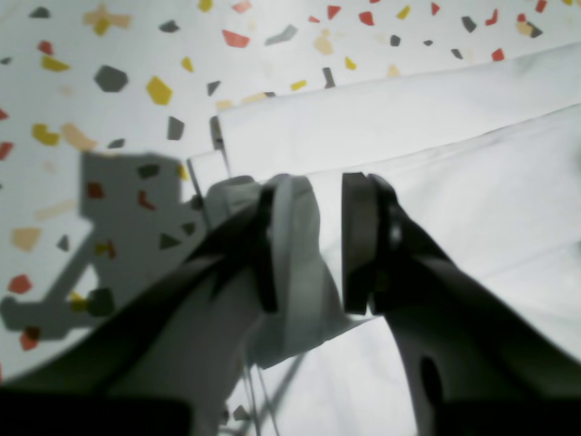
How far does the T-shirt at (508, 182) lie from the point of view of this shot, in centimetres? Roughly 17.9 centimetres from the viewpoint.
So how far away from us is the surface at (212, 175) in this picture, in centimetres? Approximately 17.5 centimetres.
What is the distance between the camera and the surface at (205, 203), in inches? It's roughly 6.9 inches from the lens.
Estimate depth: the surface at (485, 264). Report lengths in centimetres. It's about 17.5 centimetres away.
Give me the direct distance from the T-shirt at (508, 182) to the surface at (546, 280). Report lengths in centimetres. Somewhere around 6.3 centimetres.
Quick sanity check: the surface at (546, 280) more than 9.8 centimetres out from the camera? Yes.
